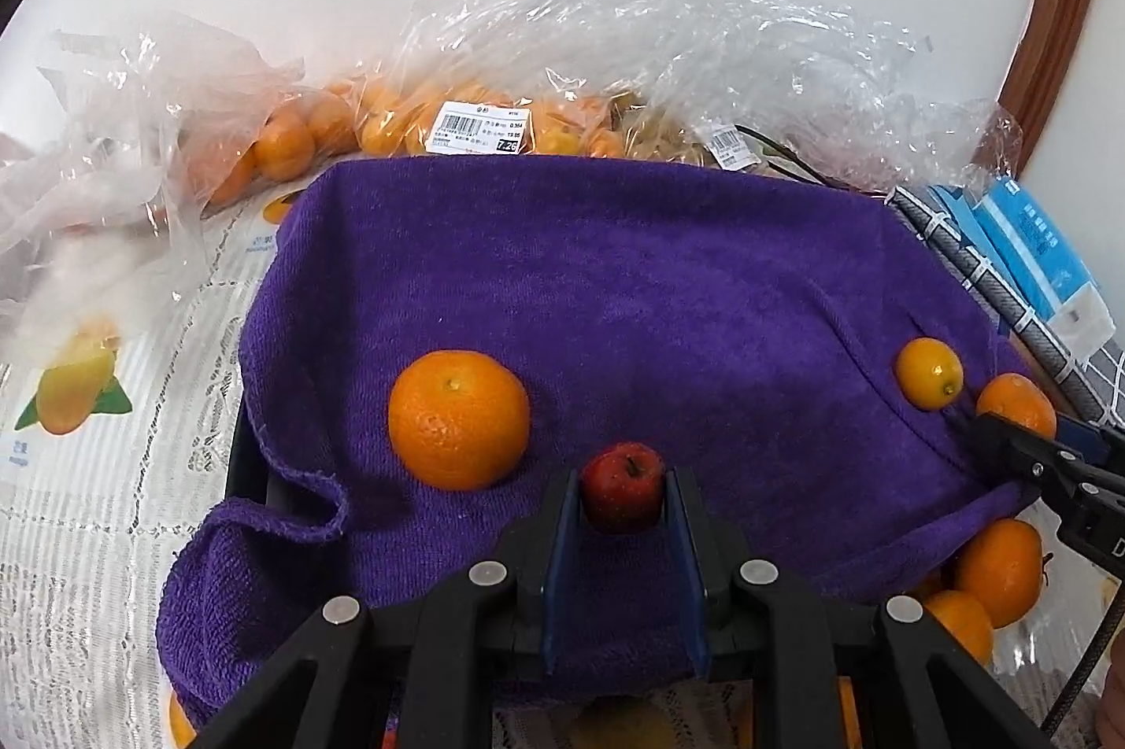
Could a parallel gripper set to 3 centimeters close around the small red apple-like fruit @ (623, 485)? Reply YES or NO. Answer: YES
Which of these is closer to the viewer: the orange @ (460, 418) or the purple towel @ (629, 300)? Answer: the orange
